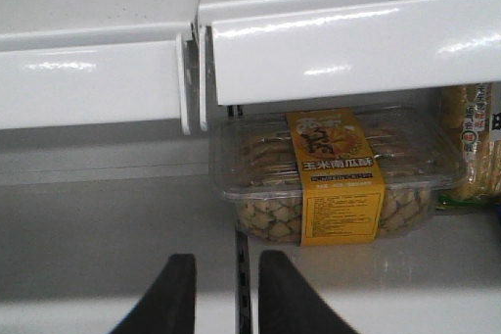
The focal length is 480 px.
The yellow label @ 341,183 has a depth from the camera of 43.5 cm.
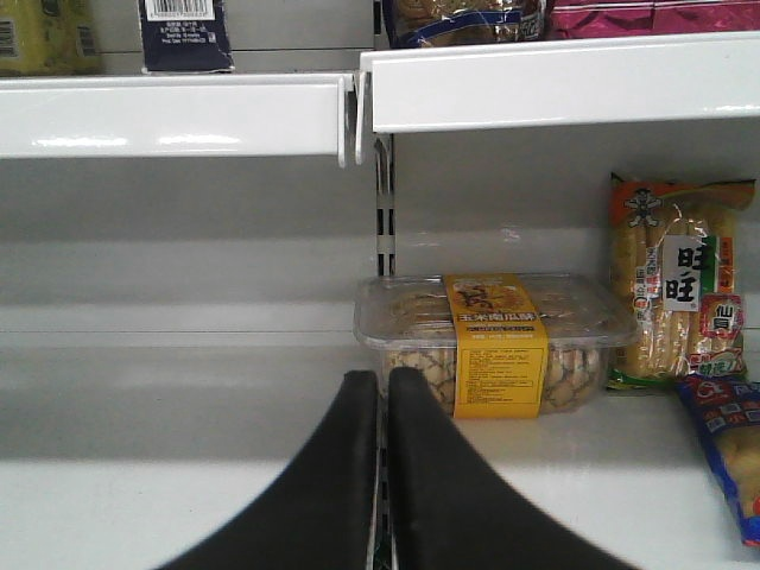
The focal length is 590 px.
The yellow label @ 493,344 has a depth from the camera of 47.4 cm.
